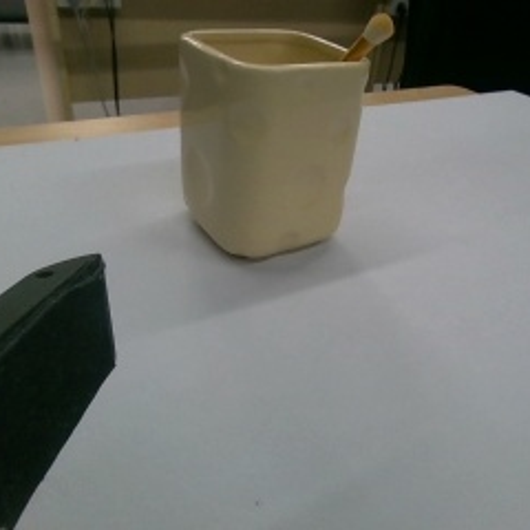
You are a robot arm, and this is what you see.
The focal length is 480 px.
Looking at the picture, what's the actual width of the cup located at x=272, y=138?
9.8cm
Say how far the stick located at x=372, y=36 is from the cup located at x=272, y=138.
7.5cm
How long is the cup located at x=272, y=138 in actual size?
13.7cm
